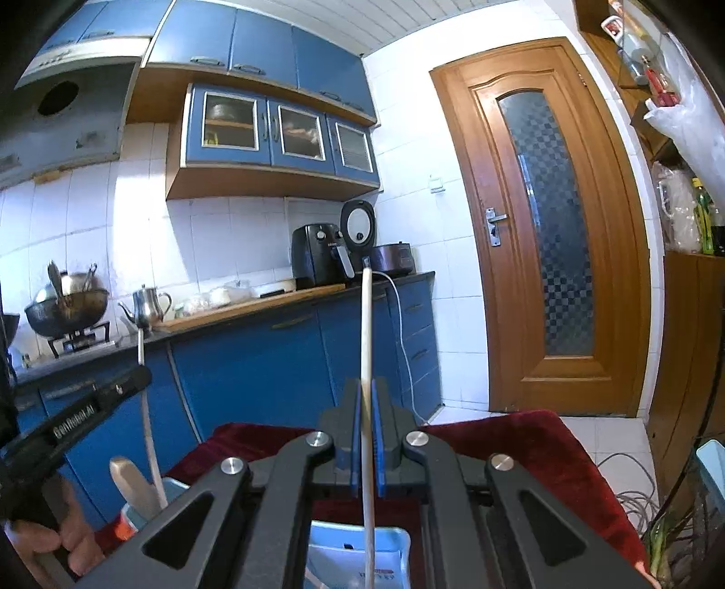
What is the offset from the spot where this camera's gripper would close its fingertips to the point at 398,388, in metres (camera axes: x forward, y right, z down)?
(1.074, 0.156, 0.294)

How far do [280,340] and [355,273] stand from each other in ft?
1.83

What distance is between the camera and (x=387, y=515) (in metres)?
0.23

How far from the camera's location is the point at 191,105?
0.66 meters

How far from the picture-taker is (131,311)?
0.79 meters

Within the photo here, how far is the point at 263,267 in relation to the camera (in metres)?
1.26

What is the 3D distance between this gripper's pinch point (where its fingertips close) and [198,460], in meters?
0.39

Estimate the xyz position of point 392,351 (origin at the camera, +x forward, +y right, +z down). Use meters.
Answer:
(1.165, 0.123, 0.155)

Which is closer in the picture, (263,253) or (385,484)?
(385,484)

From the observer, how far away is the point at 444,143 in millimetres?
1193

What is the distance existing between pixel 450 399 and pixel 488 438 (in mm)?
1281

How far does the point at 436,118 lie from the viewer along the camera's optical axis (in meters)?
1.17

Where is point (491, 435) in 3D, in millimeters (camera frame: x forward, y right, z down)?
(319, 172, 162)

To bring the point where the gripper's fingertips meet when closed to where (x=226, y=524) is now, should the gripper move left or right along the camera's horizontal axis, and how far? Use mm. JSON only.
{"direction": "left", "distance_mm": 34}

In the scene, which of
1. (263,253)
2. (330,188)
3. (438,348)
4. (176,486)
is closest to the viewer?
(176,486)

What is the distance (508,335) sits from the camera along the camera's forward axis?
3.942ft

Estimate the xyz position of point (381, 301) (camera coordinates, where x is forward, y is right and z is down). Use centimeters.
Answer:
(111.6, 7.5, -5.5)

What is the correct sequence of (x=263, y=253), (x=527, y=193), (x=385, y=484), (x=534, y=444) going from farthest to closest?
(x=263, y=253)
(x=527, y=193)
(x=534, y=444)
(x=385, y=484)

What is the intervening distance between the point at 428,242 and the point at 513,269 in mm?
473

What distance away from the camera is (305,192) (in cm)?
134.0

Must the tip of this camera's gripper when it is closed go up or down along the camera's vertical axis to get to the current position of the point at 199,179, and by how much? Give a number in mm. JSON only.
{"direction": "up", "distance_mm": 549}

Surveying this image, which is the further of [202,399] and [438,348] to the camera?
[438,348]

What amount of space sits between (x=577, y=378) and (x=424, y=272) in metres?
0.94

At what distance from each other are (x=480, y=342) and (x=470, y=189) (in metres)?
0.77

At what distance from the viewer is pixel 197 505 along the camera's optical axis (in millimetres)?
50

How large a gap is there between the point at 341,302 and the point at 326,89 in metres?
1.11

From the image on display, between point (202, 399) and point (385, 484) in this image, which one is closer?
point (385, 484)
